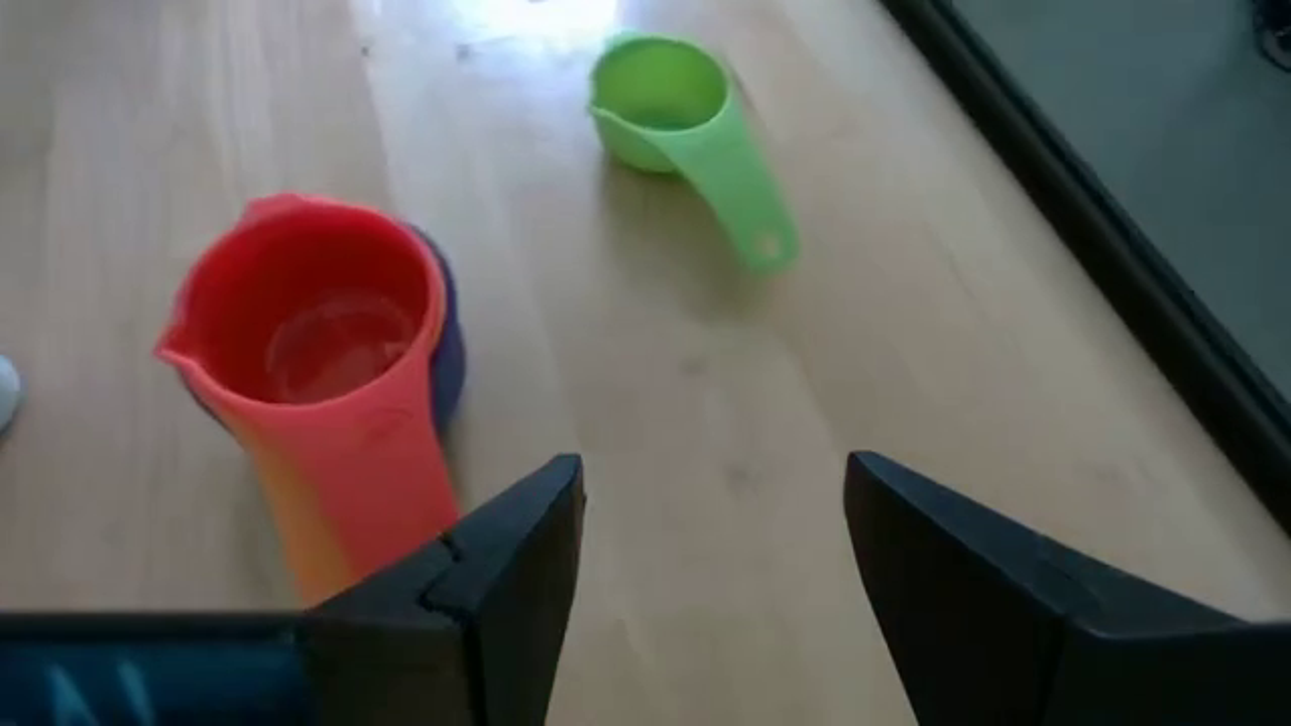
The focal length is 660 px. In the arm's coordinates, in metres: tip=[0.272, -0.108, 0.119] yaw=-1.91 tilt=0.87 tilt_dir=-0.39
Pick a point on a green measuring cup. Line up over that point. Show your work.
Green measuring cup: at (666, 103)
Going straight down, the gripper lands at: (655, 605)
Gap right in the image ~ 0.005 m
Gap up in the image ~ 0.234 m
Image right, in the arm's axes = (cos(yaw), sin(yaw)) = (cos(-1.91), sin(-1.91)) = (-0.333, -0.943)
Image up, in the arm's axes = (-sin(yaw), cos(yaw)) = (0.943, -0.333)
Move = gap right * image right + gap up * image up = 0.005 * (-0.333, -0.943) + 0.234 * (0.943, -0.333) = (0.219, -0.083) m
New position = tip + move = (0.272, -0.108) + (0.219, -0.083) = (0.491, -0.191) m
Distance to move = sqrt(0.219**2 + (-0.083)**2) = 0.234 m
Already lined up (within 0.02 m)? 0.234 >= 0.02, so no
